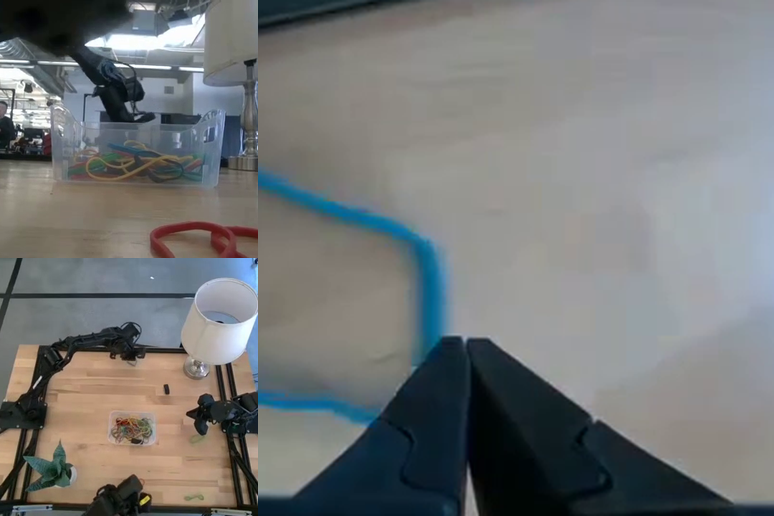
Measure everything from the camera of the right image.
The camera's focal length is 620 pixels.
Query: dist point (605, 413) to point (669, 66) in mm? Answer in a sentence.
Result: The distance is about 84 mm.
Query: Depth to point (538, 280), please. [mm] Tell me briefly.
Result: About 142 mm from the camera.
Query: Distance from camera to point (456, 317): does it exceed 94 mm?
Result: yep
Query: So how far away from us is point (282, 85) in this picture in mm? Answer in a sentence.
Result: The depth is 104 mm.
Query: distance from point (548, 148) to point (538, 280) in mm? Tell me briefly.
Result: Approximately 29 mm.
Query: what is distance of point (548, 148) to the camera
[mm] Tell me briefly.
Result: About 138 mm.
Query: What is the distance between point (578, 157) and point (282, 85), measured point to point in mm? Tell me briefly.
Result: About 67 mm, straight-line.
